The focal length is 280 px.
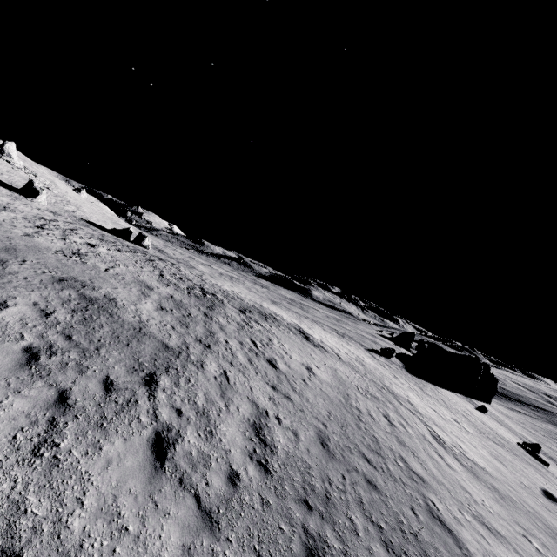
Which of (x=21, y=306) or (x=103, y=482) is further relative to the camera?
(x=21, y=306)

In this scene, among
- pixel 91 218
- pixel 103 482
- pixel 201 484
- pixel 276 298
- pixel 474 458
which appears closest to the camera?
pixel 103 482

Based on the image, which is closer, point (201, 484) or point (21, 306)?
point (201, 484)

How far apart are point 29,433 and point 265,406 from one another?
22.0ft

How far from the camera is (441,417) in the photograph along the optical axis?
2302 centimetres

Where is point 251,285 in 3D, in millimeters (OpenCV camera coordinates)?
(-6995, 1888, 71062)

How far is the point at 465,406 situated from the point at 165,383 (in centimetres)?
4152

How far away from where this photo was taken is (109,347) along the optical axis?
897cm

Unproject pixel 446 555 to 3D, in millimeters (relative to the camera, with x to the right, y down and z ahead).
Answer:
(4691, 7721, 7758)

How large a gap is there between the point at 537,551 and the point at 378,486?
8.09 meters

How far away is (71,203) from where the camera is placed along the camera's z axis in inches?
1937

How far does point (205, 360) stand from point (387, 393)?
49.4ft

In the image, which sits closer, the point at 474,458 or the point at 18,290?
the point at 18,290

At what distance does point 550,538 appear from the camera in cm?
1279

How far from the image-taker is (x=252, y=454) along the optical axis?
7.79 meters

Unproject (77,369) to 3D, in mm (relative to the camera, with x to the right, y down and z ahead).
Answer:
(-5431, 2452, 7508)

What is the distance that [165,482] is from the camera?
589 centimetres

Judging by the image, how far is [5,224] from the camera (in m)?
16.0

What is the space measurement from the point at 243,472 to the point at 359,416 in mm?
8126

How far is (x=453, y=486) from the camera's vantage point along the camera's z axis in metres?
11.9

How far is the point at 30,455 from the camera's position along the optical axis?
16.6 feet

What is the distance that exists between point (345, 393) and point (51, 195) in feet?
174

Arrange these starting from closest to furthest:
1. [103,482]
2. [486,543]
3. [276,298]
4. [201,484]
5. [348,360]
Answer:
[103,482]
[201,484]
[486,543]
[348,360]
[276,298]
